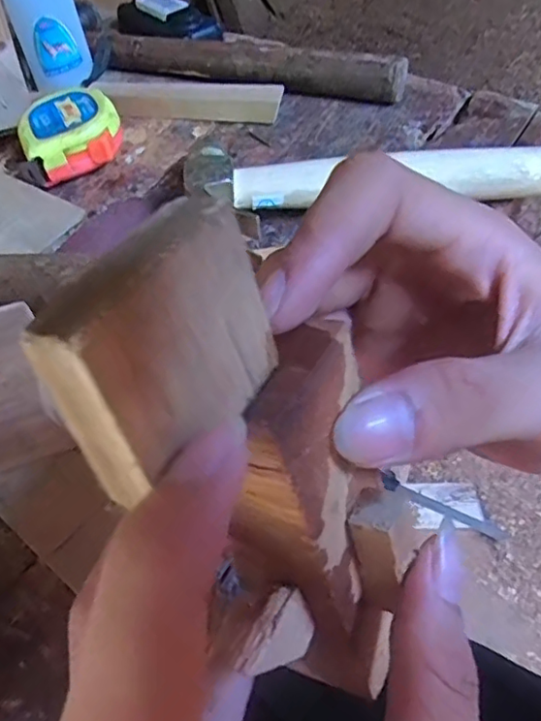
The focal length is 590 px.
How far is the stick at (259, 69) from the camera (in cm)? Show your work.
Endpoints: (111, 52), (406, 81)
Physical size: about 22.8 cm
Apparent size = sqrt((406 - 111)^2 + (81 - 52)^2) = 296 px
Distance from the camera = focal length * physical size / apparent size = 590 * 22.8 / 296 = 45.4 cm
